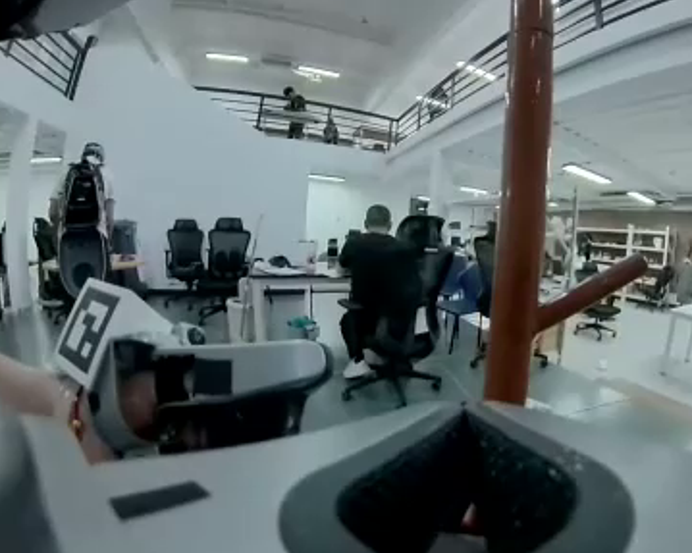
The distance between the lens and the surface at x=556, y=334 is 260 cm.
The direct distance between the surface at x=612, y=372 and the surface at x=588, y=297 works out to 342 cm.
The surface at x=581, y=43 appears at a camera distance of 146 cm.
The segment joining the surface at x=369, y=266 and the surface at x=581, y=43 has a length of 260 cm.
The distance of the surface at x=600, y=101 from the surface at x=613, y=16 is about 92 cm.
